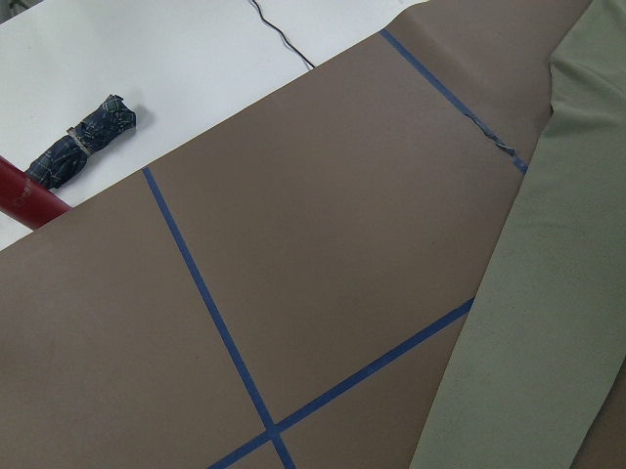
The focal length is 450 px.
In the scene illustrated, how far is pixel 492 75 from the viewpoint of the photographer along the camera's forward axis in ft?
1.98

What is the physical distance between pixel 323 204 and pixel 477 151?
201mm

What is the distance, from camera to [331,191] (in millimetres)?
574

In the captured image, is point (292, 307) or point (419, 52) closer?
point (292, 307)

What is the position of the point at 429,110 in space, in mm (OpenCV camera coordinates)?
(153, -166, 597)

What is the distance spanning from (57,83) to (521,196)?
2.889 feet

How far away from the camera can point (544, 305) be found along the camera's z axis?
47.3 cm

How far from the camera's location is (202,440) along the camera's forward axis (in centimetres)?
47.7

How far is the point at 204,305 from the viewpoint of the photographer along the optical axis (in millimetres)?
539

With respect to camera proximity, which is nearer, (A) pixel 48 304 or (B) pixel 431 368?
(B) pixel 431 368

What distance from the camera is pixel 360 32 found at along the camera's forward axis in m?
0.82

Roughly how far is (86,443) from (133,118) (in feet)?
1.76

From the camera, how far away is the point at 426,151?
0.57 meters

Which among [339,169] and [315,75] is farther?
[315,75]

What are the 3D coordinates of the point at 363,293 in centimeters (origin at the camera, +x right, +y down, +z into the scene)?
(5.6, 6.4, 51.2)

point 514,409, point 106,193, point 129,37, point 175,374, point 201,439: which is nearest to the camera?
point 514,409

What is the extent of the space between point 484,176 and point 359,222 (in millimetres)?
160

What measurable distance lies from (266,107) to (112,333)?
0.36m

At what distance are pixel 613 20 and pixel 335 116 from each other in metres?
0.39

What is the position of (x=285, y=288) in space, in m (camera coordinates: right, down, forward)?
(-0.033, 0.060, 0.531)

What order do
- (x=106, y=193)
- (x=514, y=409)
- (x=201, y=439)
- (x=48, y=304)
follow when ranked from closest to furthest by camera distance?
(x=514, y=409) → (x=201, y=439) → (x=48, y=304) → (x=106, y=193)

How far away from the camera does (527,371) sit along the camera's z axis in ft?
1.48

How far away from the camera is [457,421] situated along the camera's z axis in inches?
17.44
